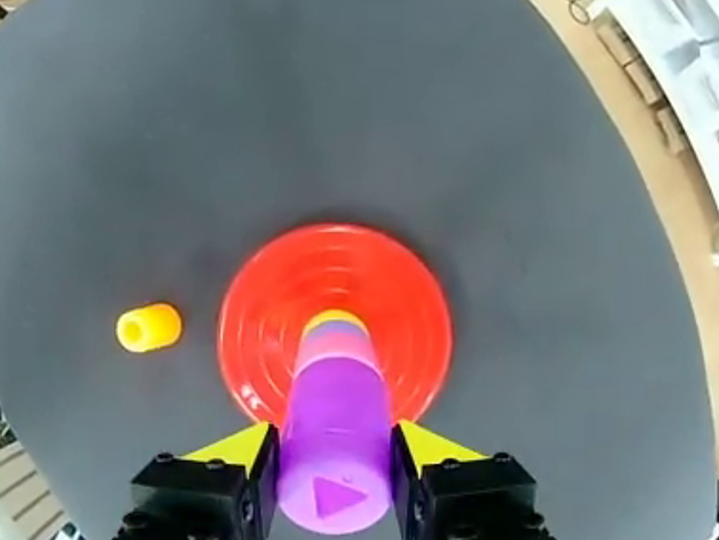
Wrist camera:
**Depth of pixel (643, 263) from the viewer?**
Roughly 12.7 inches

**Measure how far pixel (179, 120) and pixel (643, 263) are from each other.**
Roughly 17.4 inches

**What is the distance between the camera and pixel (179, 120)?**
Roughly 11.4 inches

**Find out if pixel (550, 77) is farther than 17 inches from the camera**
No

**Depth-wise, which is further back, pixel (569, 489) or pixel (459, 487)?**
Pixel (569, 489)

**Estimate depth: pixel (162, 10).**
Roughly 11.4 inches

